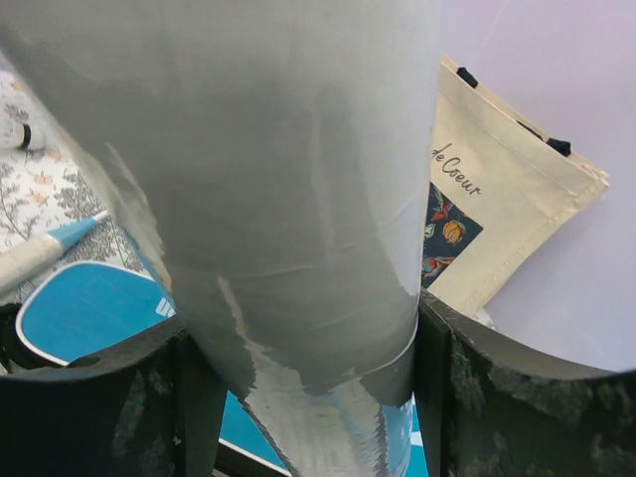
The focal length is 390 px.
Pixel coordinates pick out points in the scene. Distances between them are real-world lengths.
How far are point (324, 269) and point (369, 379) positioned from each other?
0.04 meters

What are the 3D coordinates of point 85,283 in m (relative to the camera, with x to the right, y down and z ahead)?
(-0.194, 0.034, 0.317)

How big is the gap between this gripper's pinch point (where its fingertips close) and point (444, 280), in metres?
0.36

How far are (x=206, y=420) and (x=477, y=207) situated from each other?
15.18 inches

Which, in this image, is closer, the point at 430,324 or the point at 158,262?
the point at 158,262

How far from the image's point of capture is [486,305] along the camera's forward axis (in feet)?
2.04

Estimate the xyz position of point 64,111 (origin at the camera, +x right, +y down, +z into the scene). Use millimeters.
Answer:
(-37, -19, 56)

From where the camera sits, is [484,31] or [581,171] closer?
[581,171]

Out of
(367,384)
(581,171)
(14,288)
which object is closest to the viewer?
(367,384)

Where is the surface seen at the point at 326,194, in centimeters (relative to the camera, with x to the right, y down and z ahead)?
(0.1, -0.8, 6.6)

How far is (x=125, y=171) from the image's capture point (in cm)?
6.0

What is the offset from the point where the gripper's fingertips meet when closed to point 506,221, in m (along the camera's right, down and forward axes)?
(0.197, -0.042, 0.261)

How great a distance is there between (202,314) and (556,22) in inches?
25.12

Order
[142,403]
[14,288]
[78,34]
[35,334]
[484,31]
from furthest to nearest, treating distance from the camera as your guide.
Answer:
1. [484,31]
2. [14,288]
3. [35,334]
4. [142,403]
5. [78,34]

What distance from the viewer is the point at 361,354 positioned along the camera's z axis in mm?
96

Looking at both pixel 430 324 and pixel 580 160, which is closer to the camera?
pixel 430 324

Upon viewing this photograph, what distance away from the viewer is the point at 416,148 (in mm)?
72

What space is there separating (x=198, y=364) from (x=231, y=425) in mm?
226

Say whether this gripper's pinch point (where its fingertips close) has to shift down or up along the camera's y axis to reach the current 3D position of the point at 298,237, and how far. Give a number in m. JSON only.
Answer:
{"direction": "up", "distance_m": 0.020}

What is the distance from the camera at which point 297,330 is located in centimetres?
8.5

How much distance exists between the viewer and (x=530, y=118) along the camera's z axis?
1.818 feet

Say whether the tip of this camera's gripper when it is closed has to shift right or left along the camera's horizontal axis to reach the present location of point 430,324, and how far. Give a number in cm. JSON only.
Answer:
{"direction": "right", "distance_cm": 3.2}

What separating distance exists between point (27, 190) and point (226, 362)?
15.63 inches

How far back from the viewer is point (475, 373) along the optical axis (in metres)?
0.08

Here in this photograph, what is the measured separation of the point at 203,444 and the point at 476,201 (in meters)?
0.39

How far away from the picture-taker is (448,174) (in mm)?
440

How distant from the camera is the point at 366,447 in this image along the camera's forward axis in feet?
0.42
